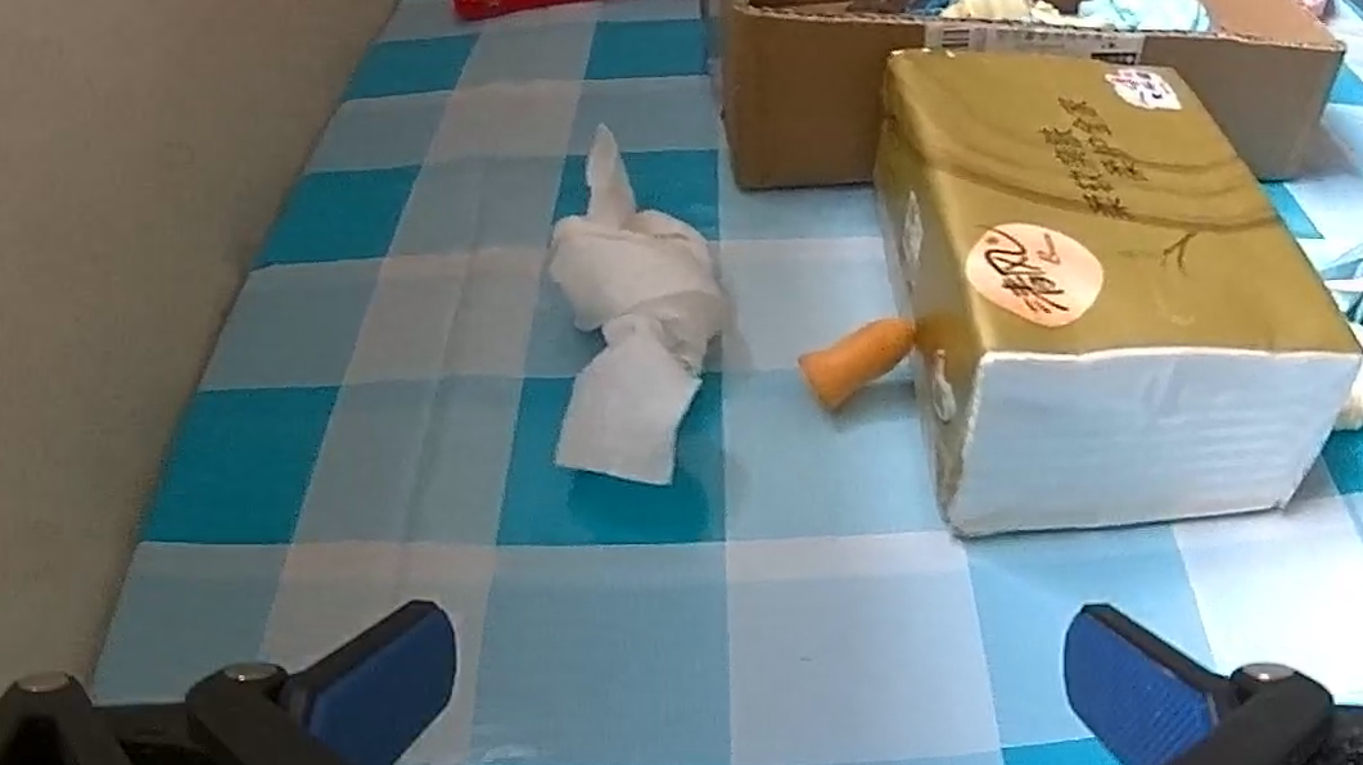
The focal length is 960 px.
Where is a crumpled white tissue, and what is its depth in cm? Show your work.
Location: (636, 321)
Edges: (571, 308), (726, 302)
Size in the image = sqrt((726 - 571)**2 + (308 - 302)**2) = 155 px
Actual size ~ 4.2 cm
Depth = focal length * actual size / size in the image = 960 * 4.2 / 155 = 26.0 cm
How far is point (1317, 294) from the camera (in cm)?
19.4
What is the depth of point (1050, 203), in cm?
21.3
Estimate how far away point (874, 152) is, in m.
0.305
